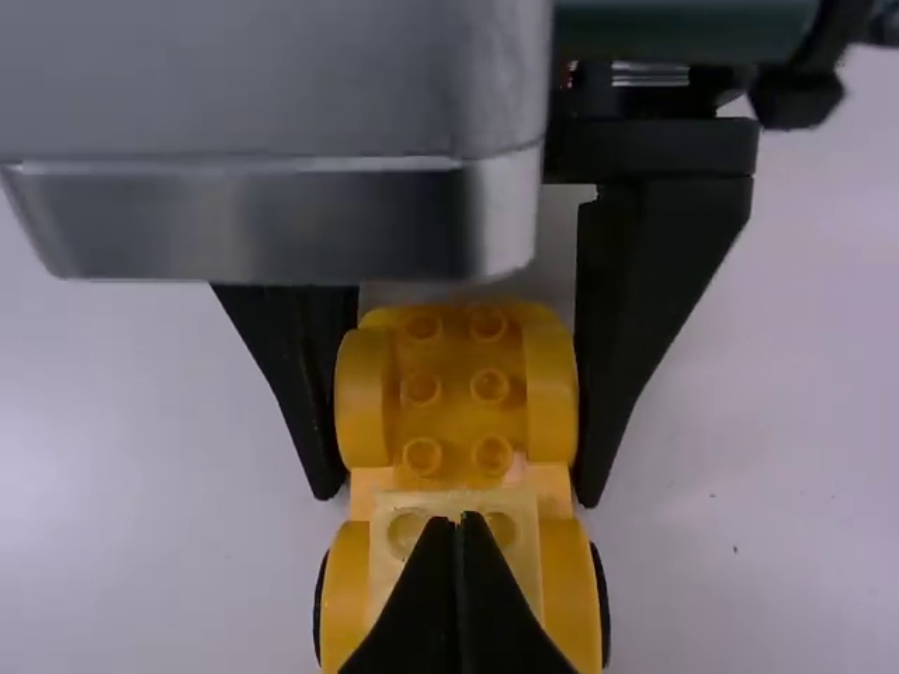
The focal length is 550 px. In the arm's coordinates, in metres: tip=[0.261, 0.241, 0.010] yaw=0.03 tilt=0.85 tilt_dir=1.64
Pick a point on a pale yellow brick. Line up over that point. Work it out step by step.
Pale yellow brick: at (521, 541)
Where the gripper would land: (465, 554)
Offset right in the picture ≈ 0.012 m
Offset up in the picture ≈ 0.002 m
Picture right, in the arm's axes = (cos(yaw), sin(yaw)) = (cos(0.03), sin(0.03)) = (1.000, 0.030)
Picture up, in the arm's axes = (-sin(yaw), cos(yaw)) = (-0.030, 1.000)
Move = offset right × picture right + offset up × picture up = 0.012 × (1.000, 0.030) + 0.002 × (-0.030, 1.000) = (0.012, 0.002) m
Goal = tip + move = (0.261, 0.241) + (0.012, 0.002) = (0.273, 0.243) m
Length of the move = √(0.012² + 0.002²) = 0.012 m
Lined up before the move (within 0.02 m)? 0.012 < 0.02, so yes
